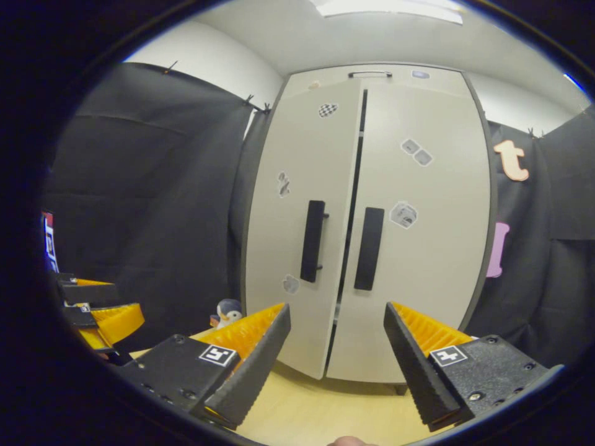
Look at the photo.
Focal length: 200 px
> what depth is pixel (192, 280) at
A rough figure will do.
~33 inches
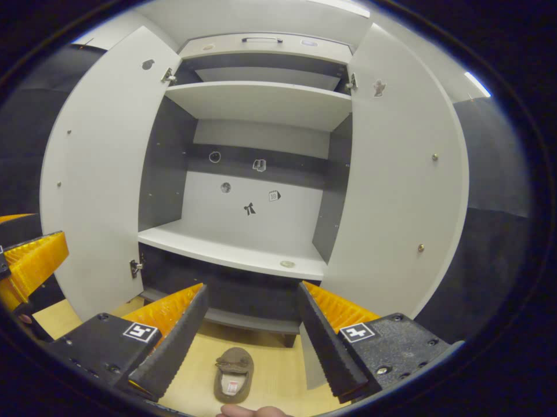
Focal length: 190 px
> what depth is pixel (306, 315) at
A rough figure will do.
~4 inches
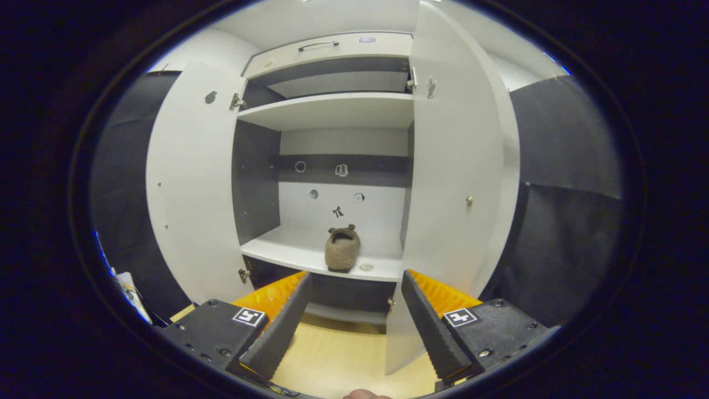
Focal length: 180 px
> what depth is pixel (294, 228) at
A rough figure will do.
~28 inches
